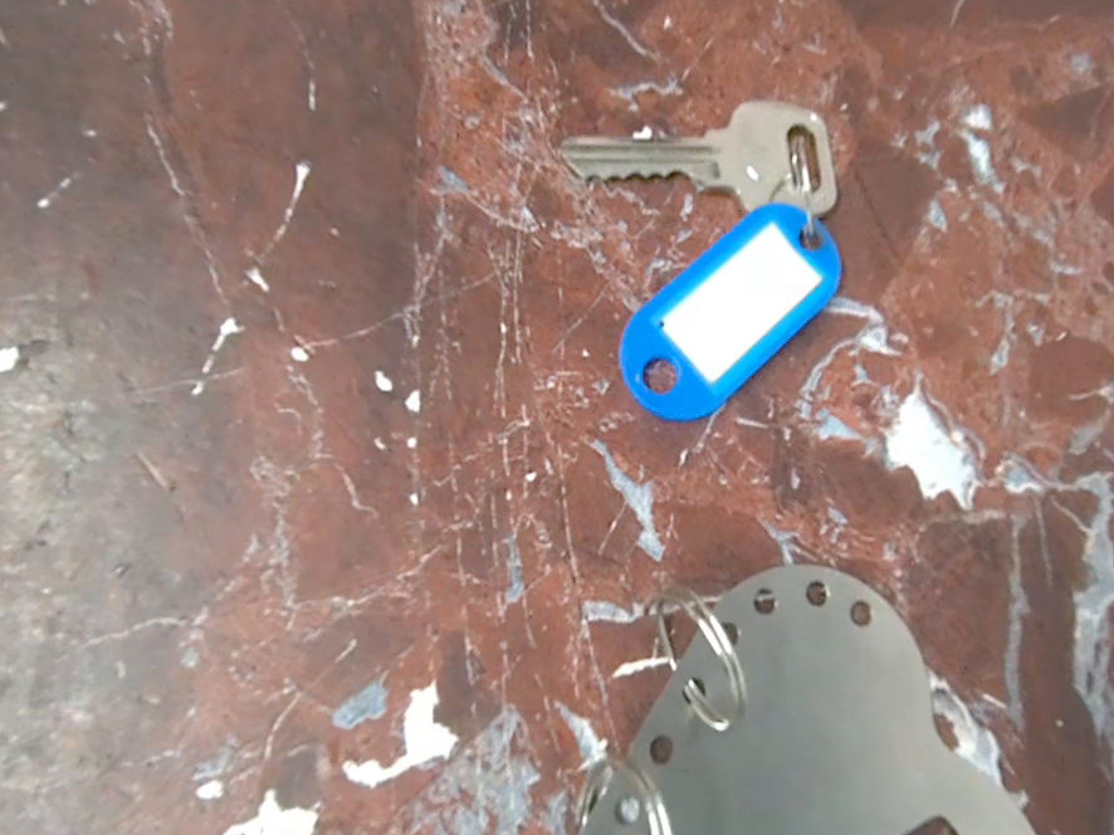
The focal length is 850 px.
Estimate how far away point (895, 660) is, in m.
0.148
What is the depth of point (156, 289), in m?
0.144
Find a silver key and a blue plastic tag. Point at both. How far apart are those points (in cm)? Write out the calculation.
Silver key: pixel (766, 156), depth ≈ 16.7 cm
Blue plastic tag: pixel (758, 287), depth ≈ 15.9 cm
Offset across the image ≈ 2.6 cm
Depth offset = 16.7 - 15.9 = 0.8 cm
Total distance = √(offset across the image² + depth offset²) = √(2.6² + 0.8²) = 2.7 cm
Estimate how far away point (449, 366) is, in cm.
14.9
